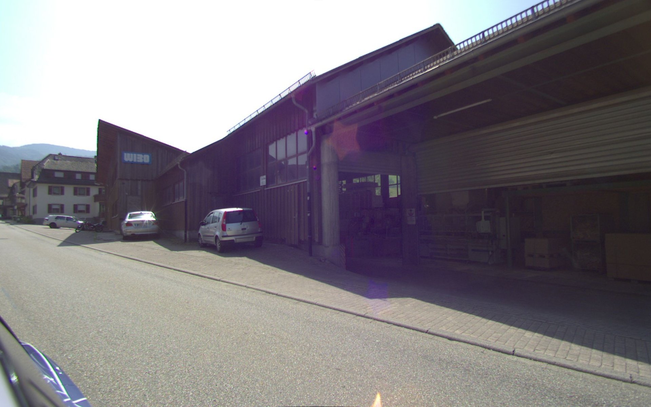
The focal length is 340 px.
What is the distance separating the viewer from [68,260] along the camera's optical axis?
1107cm

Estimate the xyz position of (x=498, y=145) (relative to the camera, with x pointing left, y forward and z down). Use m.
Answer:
(-5.69, 10.83, -1.76)

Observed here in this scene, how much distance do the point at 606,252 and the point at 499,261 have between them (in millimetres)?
3245

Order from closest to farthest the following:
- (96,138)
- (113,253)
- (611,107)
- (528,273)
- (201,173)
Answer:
(611,107) < (528,273) < (113,253) < (201,173) < (96,138)

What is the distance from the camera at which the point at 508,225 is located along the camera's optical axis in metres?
13.1

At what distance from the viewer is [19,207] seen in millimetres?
79930

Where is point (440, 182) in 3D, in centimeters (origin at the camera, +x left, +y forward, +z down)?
(-448, 1263, -71)

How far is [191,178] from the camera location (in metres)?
16.6

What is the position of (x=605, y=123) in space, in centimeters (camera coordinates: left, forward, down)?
(-721, 855, -192)

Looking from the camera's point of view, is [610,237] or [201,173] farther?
[201,173]

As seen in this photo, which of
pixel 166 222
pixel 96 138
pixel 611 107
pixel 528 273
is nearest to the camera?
pixel 611 107

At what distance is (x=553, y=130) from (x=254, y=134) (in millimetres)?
11260

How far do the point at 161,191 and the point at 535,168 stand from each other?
21703 mm

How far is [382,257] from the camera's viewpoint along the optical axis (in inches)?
679

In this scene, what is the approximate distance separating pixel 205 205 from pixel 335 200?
28.8 ft

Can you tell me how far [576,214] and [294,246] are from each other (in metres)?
10.7

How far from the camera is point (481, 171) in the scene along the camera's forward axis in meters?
11.3

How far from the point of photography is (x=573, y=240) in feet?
42.2

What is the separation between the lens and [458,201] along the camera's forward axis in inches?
671

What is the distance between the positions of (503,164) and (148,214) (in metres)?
17.5

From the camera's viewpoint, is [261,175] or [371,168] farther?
[261,175]

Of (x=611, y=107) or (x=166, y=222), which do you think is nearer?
(x=611, y=107)

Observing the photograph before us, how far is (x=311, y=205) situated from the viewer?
1120cm
